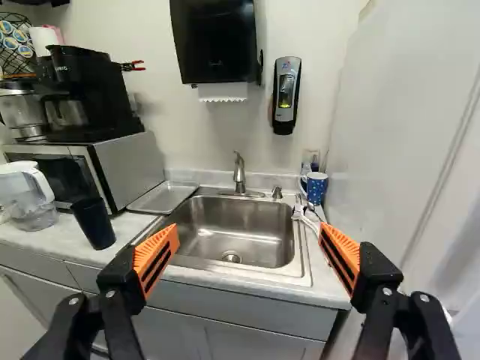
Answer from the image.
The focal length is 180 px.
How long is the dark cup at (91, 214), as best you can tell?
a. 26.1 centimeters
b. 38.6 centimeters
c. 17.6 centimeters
c.
